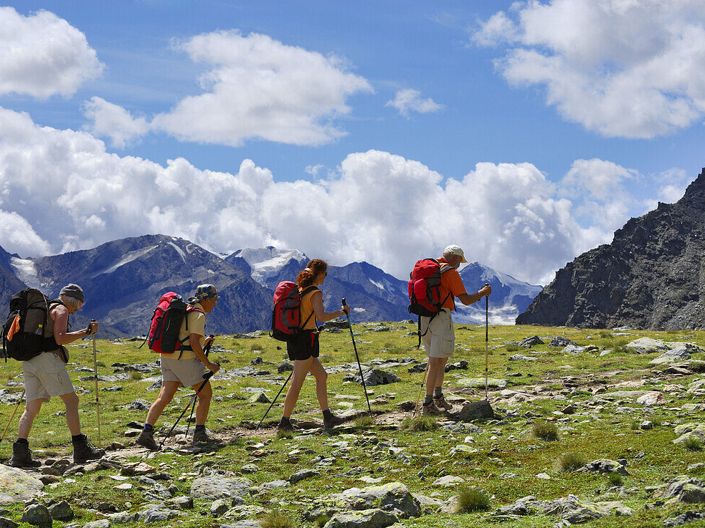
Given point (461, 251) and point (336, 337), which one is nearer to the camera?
point (461, 251)

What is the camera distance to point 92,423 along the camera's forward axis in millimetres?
16636

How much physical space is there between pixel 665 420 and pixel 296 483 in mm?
6931

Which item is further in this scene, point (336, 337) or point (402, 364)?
point (336, 337)

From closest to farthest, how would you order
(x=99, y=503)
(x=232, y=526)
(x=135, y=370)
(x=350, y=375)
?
(x=232, y=526)
(x=99, y=503)
(x=350, y=375)
(x=135, y=370)

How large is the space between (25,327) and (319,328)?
20.6 feet

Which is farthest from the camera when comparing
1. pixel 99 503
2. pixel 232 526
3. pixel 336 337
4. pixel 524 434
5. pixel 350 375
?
pixel 336 337

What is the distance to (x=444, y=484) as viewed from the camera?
9.11m

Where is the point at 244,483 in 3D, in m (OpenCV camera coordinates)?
(-1.67, 3.42, 9.79)

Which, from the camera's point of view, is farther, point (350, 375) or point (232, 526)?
point (350, 375)

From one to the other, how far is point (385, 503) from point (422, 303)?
291 inches

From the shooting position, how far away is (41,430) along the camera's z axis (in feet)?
51.7

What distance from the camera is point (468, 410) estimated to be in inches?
550

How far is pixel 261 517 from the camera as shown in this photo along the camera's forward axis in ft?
25.5

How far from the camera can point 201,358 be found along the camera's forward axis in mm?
13327

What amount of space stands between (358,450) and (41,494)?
212 inches

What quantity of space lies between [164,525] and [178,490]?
6.24ft

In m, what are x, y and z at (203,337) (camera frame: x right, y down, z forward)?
(-3.20, 1.57, 13.54)

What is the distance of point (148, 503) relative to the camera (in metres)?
9.03

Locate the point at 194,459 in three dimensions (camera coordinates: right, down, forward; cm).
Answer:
(-303, 377, 1212)

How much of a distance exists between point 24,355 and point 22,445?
65.3 inches

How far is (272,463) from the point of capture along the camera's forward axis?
11440 millimetres

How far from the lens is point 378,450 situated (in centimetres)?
1166
